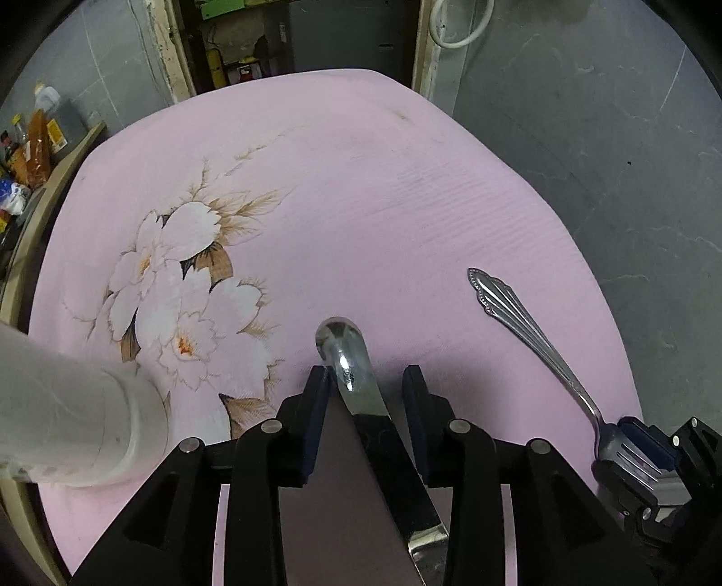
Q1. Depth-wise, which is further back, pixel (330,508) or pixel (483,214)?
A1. pixel (483,214)

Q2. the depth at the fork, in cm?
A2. 12.2

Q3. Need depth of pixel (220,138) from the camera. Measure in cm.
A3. 19.2

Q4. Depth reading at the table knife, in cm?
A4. 10.9

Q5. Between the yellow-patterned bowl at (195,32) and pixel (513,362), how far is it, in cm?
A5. no yellow-patterned bowl in this image

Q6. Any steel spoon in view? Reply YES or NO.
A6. NO

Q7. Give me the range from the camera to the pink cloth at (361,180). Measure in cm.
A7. 16.7

